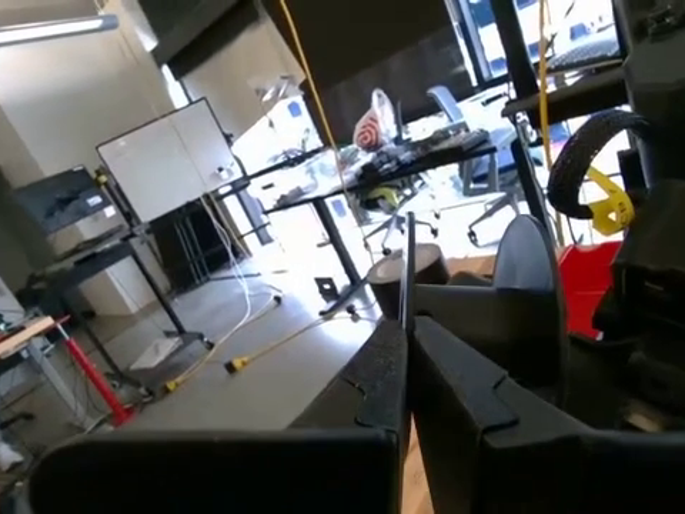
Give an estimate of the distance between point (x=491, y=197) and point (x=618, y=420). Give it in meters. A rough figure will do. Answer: 2.8
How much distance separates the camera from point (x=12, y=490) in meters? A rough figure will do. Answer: 2.4
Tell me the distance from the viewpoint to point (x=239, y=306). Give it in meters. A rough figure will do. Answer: 3.7
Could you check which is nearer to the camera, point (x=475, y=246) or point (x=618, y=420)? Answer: point (x=618, y=420)
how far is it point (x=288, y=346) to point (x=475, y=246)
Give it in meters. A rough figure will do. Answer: 1.3
